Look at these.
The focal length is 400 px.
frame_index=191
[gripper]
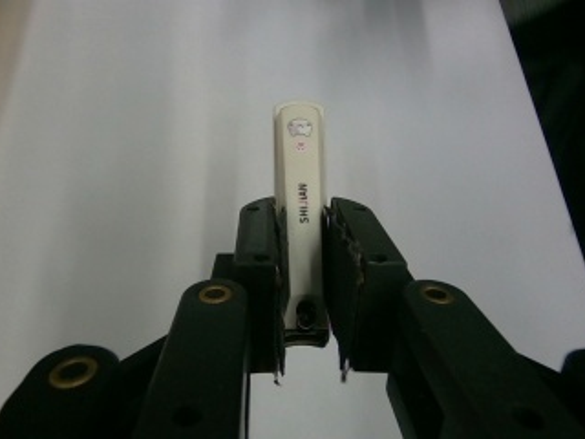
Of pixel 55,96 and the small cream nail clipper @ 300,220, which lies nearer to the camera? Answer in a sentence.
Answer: It's the small cream nail clipper @ 300,220.
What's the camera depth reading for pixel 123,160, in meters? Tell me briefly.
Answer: Maybe 0.219 metres.
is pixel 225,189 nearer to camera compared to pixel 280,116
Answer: nope
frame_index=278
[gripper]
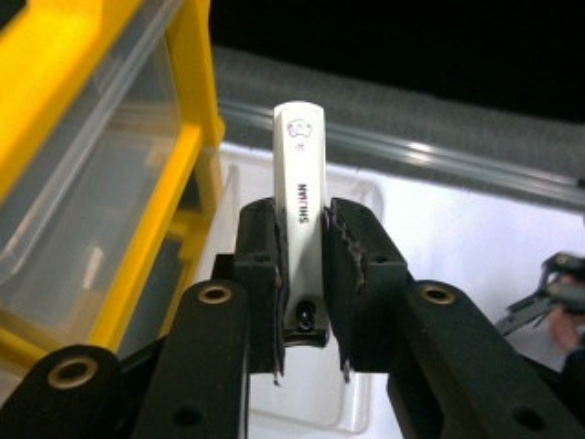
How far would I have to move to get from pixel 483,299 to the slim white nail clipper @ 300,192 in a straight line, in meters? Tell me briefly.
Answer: About 0.357 metres.
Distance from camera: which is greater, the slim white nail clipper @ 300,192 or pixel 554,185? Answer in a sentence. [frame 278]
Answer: It would be pixel 554,185.
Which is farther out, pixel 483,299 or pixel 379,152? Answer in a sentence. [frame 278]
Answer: Pixel 379,152, it's more distant.
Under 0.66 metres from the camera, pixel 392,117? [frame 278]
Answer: nope
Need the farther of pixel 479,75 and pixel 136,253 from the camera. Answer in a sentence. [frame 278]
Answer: The farther one is pixel 479,75.
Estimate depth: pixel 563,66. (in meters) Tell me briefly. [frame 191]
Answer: Looks like 0.320 metres.
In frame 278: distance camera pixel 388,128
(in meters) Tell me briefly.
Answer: 1.351 metres or so.
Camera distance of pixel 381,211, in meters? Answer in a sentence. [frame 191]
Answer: I'd say 0.219 metres.
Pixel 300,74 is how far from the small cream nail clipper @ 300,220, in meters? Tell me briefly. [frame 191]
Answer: About 0.180 metres apart.
